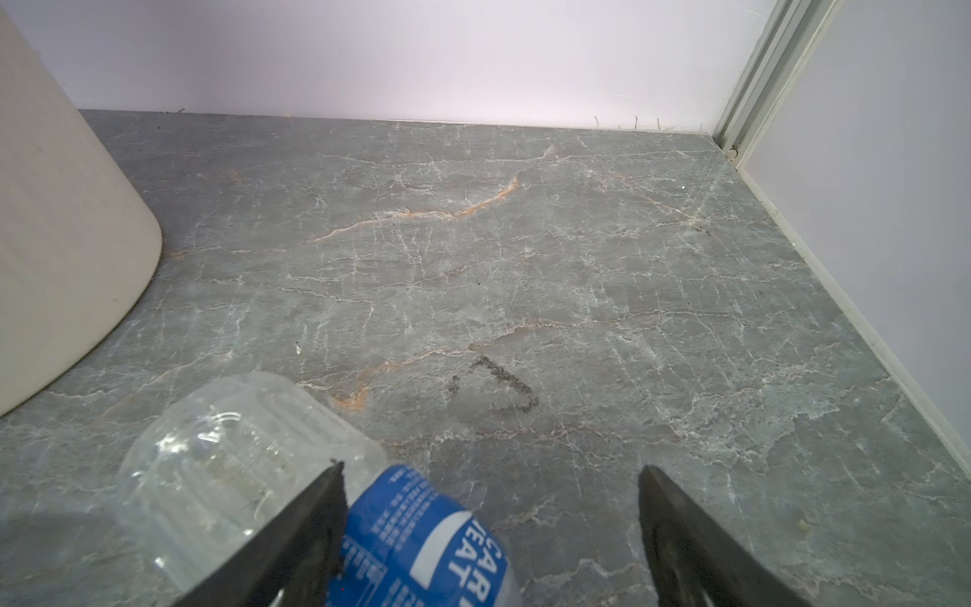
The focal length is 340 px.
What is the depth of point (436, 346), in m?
0.203
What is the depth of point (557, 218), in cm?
28.0
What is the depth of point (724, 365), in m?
0.200
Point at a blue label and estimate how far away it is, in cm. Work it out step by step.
Position in the image: (423, 555)
Opposite edges: (344, 536), (492, 536)
Apparent span = 492 - 344 = 148 px
Physical span ~ 4.1 cm
Depth = focal length * physical span / apparent span = 340 * 4.1 / 148 = 9.4 cm
